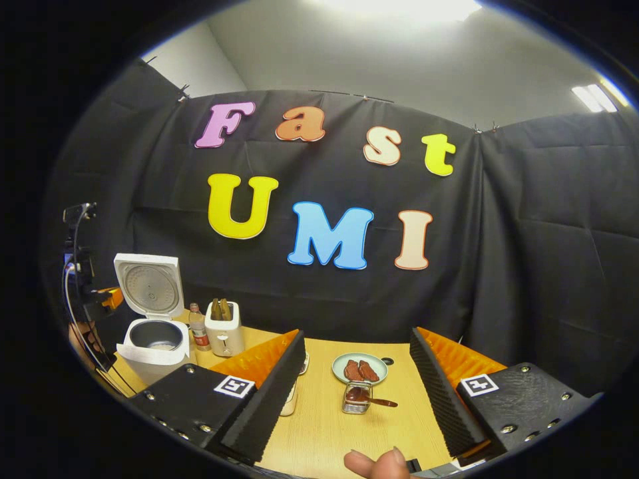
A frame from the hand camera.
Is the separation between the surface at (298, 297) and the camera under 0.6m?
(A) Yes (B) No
B
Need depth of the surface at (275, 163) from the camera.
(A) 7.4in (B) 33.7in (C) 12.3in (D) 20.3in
B
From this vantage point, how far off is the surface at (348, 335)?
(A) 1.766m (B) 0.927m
B
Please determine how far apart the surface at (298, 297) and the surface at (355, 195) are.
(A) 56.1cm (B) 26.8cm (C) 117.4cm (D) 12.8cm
A
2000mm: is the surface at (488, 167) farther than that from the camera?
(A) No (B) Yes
A
